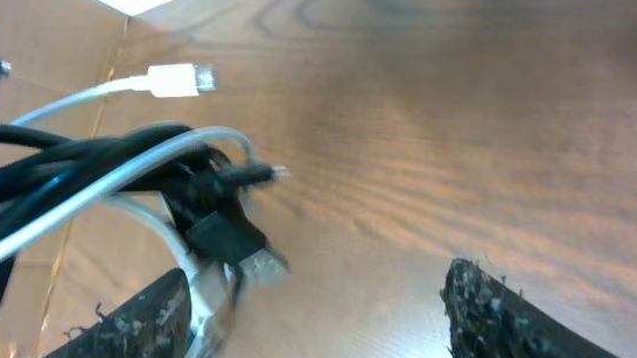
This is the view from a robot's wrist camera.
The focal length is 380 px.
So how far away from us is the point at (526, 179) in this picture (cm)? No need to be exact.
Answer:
28
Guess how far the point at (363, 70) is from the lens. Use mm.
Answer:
389
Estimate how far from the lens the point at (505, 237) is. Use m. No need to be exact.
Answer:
0.28
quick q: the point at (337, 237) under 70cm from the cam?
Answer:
yes
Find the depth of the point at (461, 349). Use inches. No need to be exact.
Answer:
3
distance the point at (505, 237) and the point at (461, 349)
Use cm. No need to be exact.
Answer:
21
